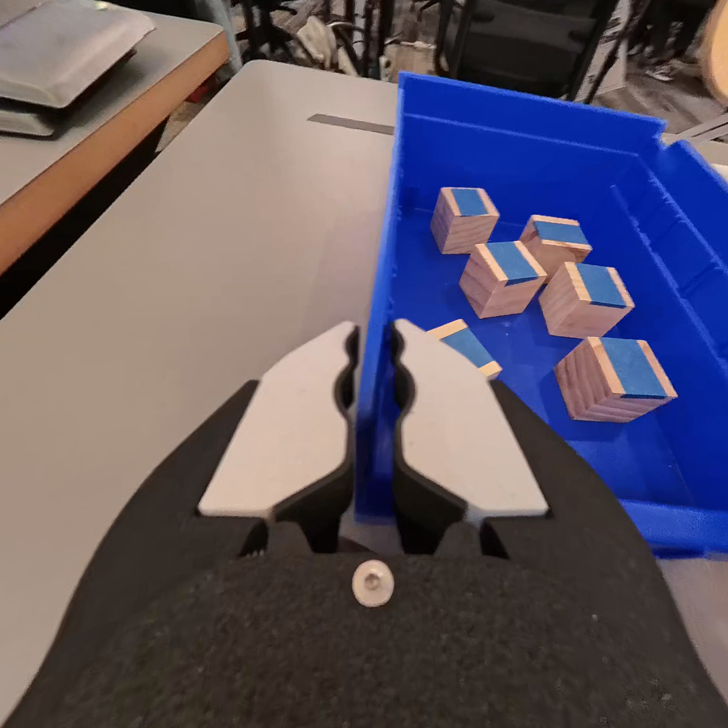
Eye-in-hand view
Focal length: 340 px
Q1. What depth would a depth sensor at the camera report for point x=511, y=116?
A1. 250 mm.

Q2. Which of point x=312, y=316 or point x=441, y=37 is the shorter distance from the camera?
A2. Point x=312, y=316.

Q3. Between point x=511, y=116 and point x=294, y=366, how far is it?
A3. 281 mm.

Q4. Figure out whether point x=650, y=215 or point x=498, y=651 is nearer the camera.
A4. Point x=498, y=651.

